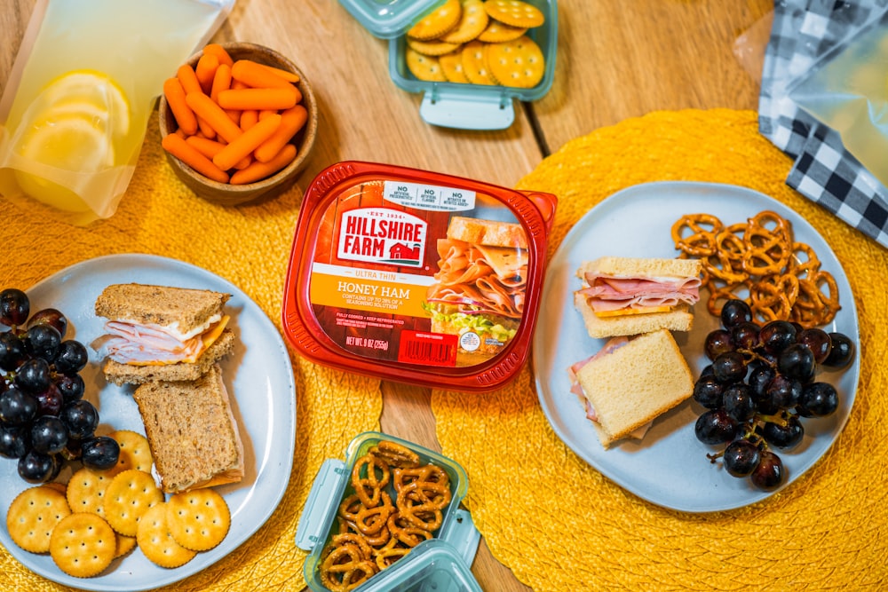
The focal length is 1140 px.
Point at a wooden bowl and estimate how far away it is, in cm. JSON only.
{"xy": [266, 183], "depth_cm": 81.2}
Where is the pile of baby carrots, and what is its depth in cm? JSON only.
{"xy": [233, 116], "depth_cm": 82.0}
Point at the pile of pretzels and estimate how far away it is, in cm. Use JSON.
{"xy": [758, 267], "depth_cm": 84.9}
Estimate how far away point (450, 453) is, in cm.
84.5
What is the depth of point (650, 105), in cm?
89.0
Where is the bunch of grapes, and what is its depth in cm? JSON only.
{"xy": [763, 390], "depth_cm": 80.3}
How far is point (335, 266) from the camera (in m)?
0.822
